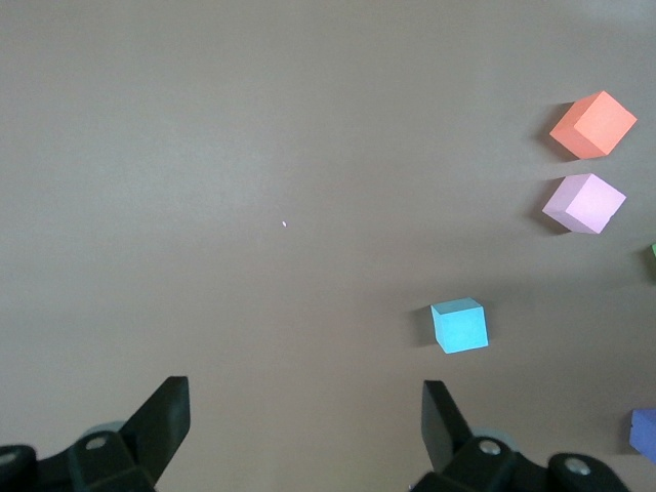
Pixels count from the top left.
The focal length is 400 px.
- Q: how far are the fingertips from the light blue block @ (458, 320) in metres? Tell me briefly.
- The light blue block @ (458, 320) lies roughly 0.441m from the fingertips.
